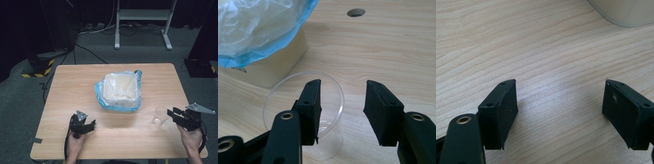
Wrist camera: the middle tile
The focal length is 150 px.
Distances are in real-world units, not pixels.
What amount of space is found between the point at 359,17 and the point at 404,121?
14.42 inches

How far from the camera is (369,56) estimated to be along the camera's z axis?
0.283 metres

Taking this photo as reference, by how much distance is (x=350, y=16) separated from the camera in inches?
15.45

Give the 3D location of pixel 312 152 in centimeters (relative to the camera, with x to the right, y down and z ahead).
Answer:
(-1.8, 8.9, 18.8)

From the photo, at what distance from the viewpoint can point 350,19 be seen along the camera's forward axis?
384mm

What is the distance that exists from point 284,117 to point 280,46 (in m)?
0.168

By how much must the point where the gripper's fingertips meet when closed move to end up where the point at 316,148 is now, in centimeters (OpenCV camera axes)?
(-2.5, 7.9, 7.7)

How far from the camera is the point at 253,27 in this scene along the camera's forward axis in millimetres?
182

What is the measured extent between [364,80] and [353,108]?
56mm

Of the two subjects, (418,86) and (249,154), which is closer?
(249,154)

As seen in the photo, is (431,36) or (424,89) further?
(431,36)

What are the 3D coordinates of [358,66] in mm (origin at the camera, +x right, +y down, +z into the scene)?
(58, -28, 271)

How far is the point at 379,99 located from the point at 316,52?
0.254 metres

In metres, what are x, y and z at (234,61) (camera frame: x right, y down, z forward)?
(-0.119, -0.027, 0.192)

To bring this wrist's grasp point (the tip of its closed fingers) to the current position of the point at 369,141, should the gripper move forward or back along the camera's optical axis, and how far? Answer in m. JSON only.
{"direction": "forward", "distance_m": 0.072}

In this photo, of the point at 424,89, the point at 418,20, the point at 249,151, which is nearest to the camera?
the point at 249,151

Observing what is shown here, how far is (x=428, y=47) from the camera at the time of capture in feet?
0.888

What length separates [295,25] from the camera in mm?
243

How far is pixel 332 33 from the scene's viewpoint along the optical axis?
0.356 m

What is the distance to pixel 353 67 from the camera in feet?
0.889

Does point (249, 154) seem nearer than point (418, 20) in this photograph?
Yes

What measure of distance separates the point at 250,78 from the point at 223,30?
12.1 cm

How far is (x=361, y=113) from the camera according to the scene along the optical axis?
211 mm

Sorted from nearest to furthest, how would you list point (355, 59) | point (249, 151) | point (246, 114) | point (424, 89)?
point (249, 151)
point (424, 89)
point (246, 114)
point (355, 59)

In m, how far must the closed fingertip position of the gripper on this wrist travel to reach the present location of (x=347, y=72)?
0.158

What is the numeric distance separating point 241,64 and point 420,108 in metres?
0.244

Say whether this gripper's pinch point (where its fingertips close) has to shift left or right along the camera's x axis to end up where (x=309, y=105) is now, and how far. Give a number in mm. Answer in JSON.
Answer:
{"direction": "left", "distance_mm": 20}
